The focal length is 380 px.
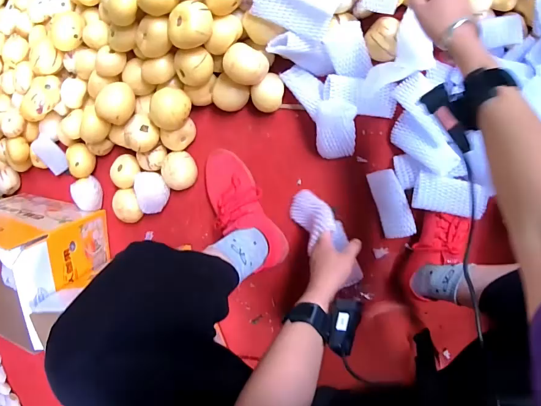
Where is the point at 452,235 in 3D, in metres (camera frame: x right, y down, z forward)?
(0.297, 0.058, 0.566)

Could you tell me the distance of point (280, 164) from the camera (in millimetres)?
670

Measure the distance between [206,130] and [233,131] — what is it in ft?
0.17

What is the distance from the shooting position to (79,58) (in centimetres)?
60.4

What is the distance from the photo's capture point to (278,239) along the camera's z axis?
650mm

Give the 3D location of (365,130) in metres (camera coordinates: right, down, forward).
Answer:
(0.162, -0.125, 0.622)

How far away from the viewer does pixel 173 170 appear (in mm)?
665

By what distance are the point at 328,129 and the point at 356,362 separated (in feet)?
1.15

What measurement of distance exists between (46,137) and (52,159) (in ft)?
0.16

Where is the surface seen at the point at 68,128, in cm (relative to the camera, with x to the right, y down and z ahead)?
(-39.5, -13.1, 64.1)

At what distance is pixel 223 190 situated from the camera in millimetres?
645

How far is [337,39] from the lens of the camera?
1.745 ft

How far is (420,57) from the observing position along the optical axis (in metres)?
0.50

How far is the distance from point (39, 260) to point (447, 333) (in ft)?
2.57

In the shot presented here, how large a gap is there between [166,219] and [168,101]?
246 mm

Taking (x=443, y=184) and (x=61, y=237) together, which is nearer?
(x=443, y=184)

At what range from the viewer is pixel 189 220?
28.39 inches

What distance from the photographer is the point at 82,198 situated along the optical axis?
2.352 ft

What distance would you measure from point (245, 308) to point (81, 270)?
0.34 metres
